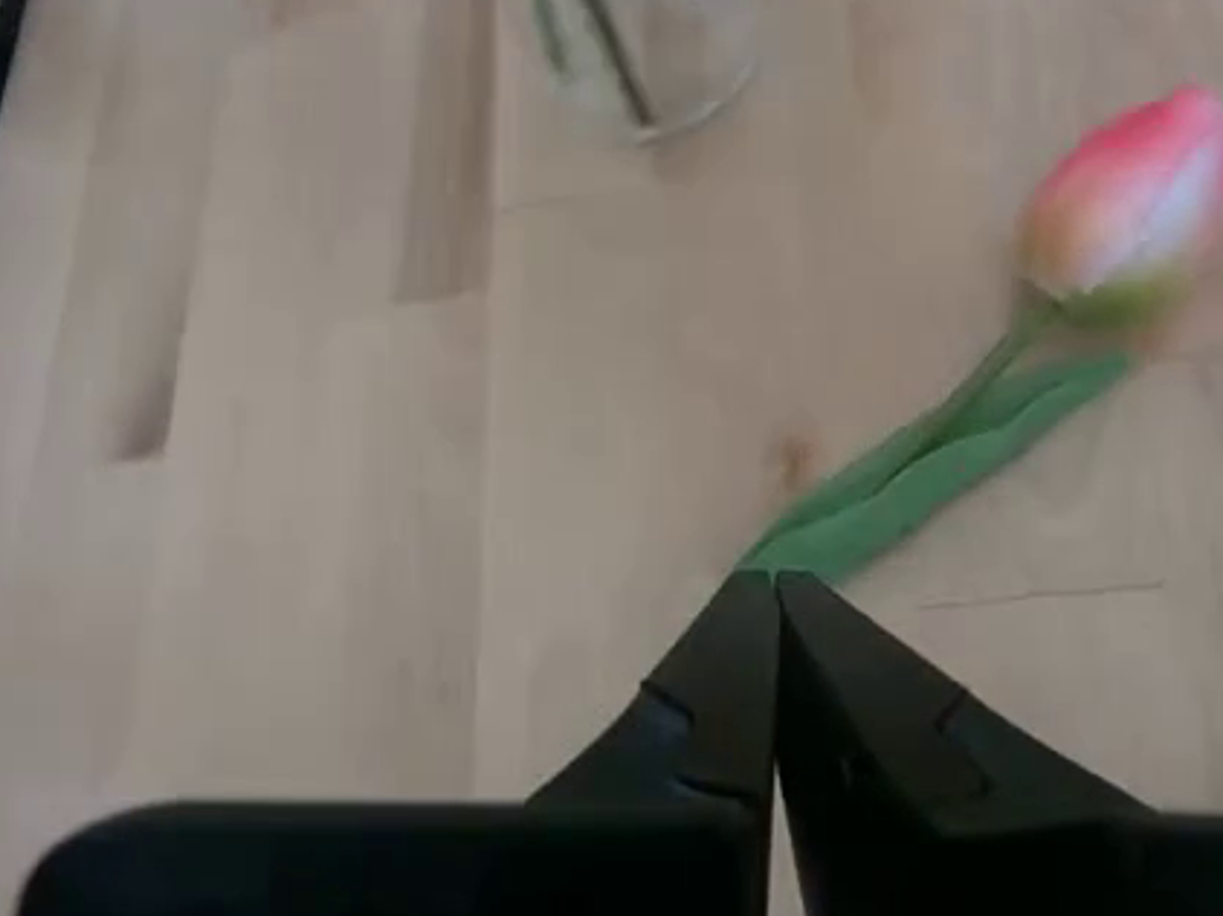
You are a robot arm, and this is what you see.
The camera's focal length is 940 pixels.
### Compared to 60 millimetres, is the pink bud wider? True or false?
false

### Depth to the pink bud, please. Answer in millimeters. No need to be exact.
The photo places the pink bud at a depth of 159 millimetres.

